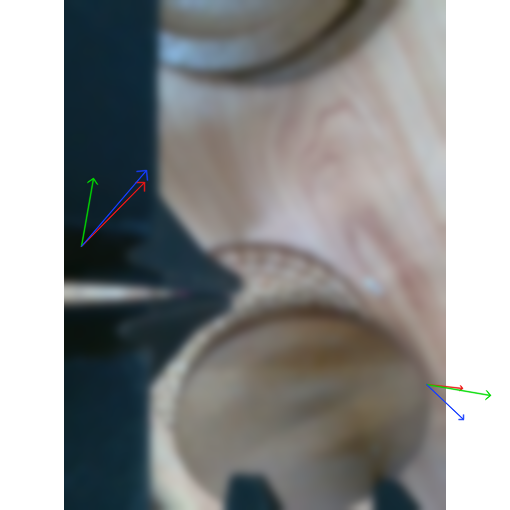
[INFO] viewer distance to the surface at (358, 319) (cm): 18
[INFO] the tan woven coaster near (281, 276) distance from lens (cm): 18
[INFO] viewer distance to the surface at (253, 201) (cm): 18
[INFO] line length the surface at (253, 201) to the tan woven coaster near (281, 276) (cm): 3
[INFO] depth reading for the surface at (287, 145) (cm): 17
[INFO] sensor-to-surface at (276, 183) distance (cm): 18
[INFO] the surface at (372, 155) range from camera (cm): 17
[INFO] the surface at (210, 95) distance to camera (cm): 17
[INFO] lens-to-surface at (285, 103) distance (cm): 17
